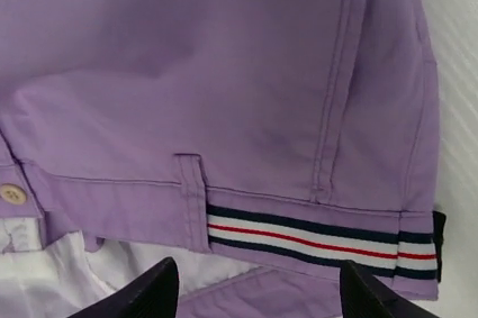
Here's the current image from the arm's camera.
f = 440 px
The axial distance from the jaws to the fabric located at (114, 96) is 3 inches.
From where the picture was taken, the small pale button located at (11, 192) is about 10 inches away.
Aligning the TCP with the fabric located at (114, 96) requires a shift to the left.
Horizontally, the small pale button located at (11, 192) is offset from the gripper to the left.
